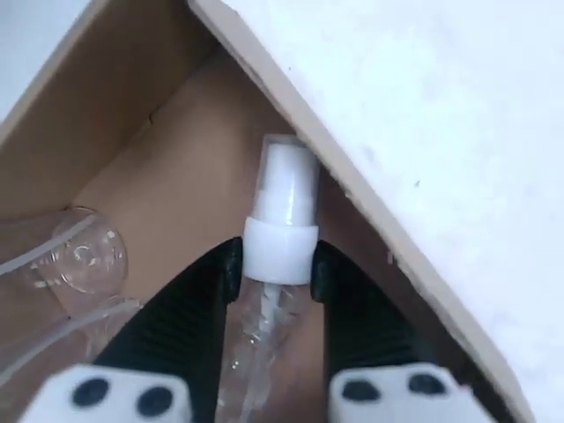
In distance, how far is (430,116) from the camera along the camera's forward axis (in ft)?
0.453

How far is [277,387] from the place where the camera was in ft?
0.564

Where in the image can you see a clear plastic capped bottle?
(279,221)

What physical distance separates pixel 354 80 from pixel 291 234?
0.197ft

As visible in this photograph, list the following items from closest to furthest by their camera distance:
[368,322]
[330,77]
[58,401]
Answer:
1. [58,401]
2. [368,322]
3. [330,77]

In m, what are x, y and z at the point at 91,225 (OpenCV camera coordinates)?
(-0.090, 0.006, 0.182)

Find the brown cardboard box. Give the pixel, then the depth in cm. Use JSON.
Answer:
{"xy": [166, 167], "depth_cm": 16.9}

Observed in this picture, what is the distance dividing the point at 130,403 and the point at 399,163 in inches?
4.38

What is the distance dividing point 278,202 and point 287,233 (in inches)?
0.43

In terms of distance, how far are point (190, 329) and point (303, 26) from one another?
0.111 metres

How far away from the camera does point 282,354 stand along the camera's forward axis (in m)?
0.169

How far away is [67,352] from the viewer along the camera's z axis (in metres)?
0.193

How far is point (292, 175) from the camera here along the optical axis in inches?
5.18

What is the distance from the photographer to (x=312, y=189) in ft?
0.445

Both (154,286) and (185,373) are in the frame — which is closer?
(185,373)

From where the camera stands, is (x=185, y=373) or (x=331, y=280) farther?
(x=331, y=280)

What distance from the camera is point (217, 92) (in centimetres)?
15.9

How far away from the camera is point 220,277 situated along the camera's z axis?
12.0cm

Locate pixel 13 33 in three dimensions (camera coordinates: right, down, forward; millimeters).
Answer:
(-127, -82, 182)
